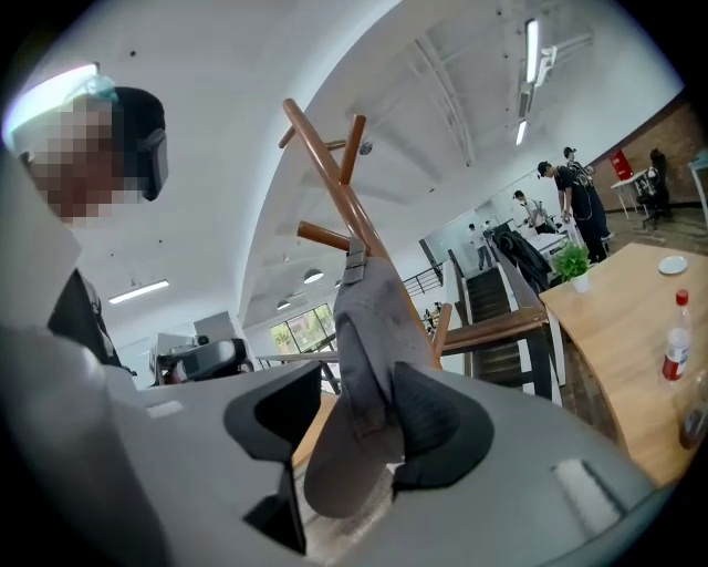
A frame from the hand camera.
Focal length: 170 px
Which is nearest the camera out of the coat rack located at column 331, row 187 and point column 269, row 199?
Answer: Looks like the coat rack located at column 331, row 187.
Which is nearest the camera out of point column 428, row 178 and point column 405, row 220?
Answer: Looks like point column 428, row 178.
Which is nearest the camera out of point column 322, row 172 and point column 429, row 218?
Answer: Looks like point column 322, row 172.
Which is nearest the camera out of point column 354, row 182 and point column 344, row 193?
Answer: Looks like point column 344, row 193.
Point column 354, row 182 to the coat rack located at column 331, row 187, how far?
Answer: Around 382 centimeters, point to point.
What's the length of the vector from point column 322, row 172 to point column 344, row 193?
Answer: Close to 6 centimeters.
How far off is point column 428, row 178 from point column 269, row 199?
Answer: approx 516 centimeters
